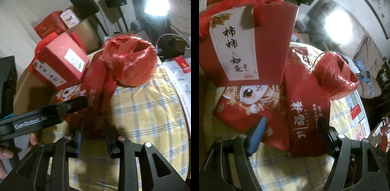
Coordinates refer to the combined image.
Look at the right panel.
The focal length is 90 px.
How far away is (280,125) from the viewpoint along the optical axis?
12.2 centimetres

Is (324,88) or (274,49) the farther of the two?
(324,88)

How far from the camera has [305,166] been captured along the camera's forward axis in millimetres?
130

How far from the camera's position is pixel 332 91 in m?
0.163

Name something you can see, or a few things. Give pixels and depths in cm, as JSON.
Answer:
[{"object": "red rabbit-print bag", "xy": [252, 106], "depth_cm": 12.4}, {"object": "long red pouch", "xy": [304, 117], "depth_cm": 13.2}, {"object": "red gift box", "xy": [241, 48], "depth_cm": 7.5}]

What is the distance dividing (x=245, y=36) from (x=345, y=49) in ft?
3.229

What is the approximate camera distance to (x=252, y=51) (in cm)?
8.1

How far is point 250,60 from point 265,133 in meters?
0.095

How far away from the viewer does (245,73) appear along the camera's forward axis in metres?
0.108

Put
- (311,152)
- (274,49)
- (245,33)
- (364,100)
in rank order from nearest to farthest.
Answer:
(245,33) → (274,49) → (311,152) → (364,100)

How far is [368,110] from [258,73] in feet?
5.370

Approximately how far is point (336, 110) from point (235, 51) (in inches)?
9.35

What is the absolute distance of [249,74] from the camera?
0.370ft

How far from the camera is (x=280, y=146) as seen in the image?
0.354 ft

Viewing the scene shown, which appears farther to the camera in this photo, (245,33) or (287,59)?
(287,59)

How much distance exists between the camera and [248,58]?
89 mm

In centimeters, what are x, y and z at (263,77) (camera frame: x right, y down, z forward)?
(-4.6, -2.7, 12.7)

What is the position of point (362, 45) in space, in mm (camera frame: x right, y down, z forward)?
(952, -686, 842)
